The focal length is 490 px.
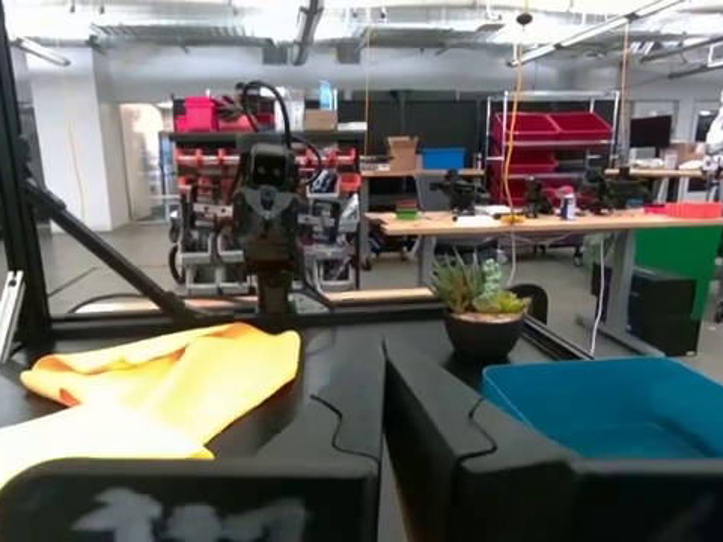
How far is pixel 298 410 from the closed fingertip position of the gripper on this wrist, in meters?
0.411

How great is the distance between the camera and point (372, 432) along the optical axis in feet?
0.211

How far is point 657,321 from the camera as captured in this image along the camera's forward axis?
2.666 m

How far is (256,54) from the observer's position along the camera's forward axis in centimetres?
494.0

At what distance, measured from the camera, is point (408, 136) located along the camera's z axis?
4699mm

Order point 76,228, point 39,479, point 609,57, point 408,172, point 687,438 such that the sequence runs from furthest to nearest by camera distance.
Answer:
point 609,57 > point 408,172 > point 76,228 > point 687,438 > point 39,479

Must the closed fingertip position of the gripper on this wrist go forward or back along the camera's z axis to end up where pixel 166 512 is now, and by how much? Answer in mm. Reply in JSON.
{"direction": "back", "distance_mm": 75}

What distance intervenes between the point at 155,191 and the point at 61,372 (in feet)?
16.588

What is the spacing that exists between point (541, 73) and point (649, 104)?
114.3 centimetres

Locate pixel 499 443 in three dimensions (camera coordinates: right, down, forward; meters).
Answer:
(0.017, 0.022, 0.062)

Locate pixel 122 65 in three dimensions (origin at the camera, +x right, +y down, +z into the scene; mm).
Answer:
(-2451, -2107, 4835)

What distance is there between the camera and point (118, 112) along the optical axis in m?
4.999

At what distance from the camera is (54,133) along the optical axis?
483.0cm

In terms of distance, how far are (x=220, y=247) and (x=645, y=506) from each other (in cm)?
228.5

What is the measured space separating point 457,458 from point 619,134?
5.285 meters

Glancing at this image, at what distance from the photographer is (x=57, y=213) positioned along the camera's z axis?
654mm

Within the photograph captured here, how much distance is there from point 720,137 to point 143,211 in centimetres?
505.2

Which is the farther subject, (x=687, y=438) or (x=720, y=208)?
(x=720, y=208)

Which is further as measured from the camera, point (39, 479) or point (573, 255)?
point (573, 255)

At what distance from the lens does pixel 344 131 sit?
7.369 feet

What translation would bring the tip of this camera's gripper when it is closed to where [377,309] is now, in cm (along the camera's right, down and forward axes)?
(2.0, 4.2, 67.2)

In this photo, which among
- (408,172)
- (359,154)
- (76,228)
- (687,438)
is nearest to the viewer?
(687,438)

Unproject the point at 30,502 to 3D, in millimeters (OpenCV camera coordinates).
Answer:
(-24, 17, 34)

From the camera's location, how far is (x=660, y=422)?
1.530ft

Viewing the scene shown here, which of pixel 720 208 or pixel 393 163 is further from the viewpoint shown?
pixel 393 163

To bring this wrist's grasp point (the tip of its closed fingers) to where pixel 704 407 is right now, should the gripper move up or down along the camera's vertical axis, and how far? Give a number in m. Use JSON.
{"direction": "down", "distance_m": 0.097}

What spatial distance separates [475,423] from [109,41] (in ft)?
19.185
